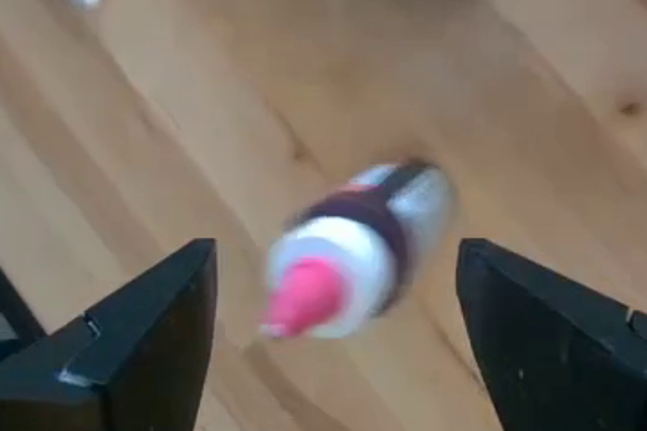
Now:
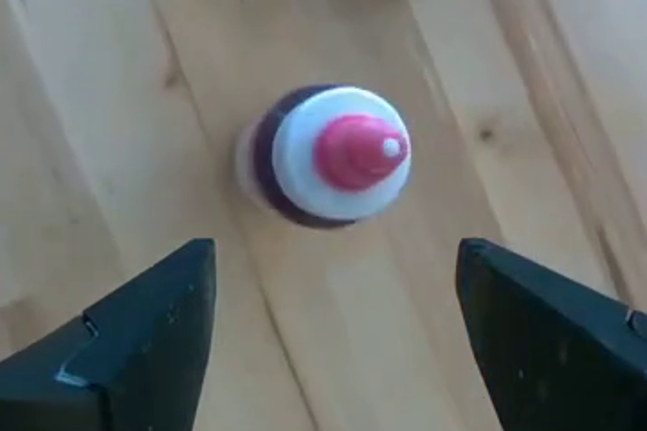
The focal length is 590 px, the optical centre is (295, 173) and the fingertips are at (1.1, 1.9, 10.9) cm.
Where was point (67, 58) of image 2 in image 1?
[223, 164]
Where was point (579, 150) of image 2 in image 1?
out of view
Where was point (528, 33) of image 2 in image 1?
out of view
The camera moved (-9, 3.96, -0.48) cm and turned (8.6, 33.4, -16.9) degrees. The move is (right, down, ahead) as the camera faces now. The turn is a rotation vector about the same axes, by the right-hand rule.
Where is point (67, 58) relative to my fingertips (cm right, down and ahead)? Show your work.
Match in image 1: (223, 164)
Lens distortion: small
Without the rotation = (223, 164) rotated by (-8.6, -33.4, 16.9) degrees = (-210, 176)
Parallax in x = -210 - 67 = -277 px
Pixels from centre = -210 - 295 = -505 px
Depth = (focal length × move right - pixels from centre × move ahead) / parallax = (590 × (-9) - (-505) × (-0.48)) / (-277) = (-5310 - 242.4) / (-277) = -5552.4 / (-277) = 20.0 cm
Right of the camera = (x - centre x) × depth / focal length = (67 - 295) × 20.0 / 590 = -7.7 cm
Down from the camera = (y - centre y) × depth / focal length = (58 - 173) × 20.0 / 590 = -3.9 cm
From the fingertips = (right, down, depth) - fingertips = (-7.7, -3.9, 20.0) - (1.1, 1.9, 10.9) = (-8.8, -5.8, 9.1) cm
Would the fingertips close on that exact spot? no
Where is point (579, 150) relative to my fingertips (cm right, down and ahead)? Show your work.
Match in image 1: out of view, so can't triangulate
Depth by eye ≈ 23.5 cm
Right of the camera = (x - centre x) × depth / focal length = (579 - 295) × 23.5 / 590 = 11.3 cm
Down from the camera = (y - centre y) × depth / focal length = (150 - 173) × 23.5 / 590 = -0.9 cm
From the fingertips = (right, down, depth) - fingertips = (11.3, -0.9, 23.5) - (1.1, 1.9, 10.9) = (10.2, -2.8, 12.6) cm
Would the fingertips close on that exact spot? no
